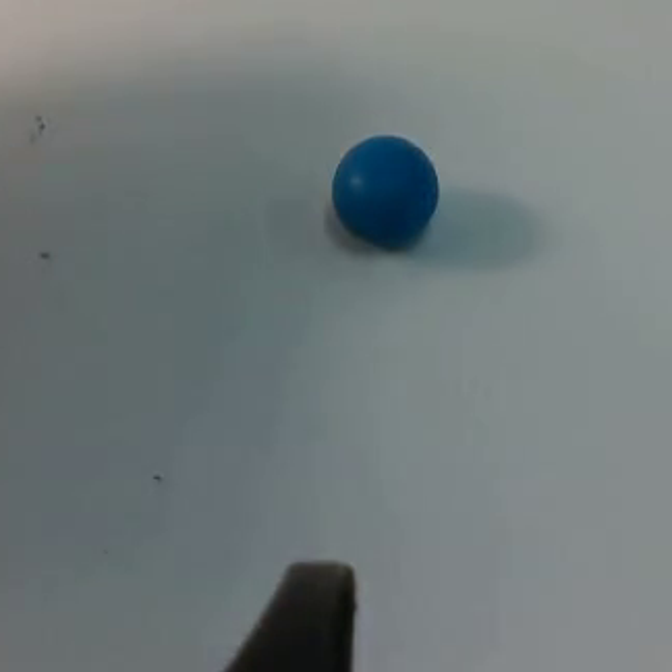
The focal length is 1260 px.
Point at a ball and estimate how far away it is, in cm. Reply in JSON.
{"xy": [382, 189], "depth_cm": 46.6}
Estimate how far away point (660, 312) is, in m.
0.48
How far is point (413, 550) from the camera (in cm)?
41.3
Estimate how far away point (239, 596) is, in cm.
40.2
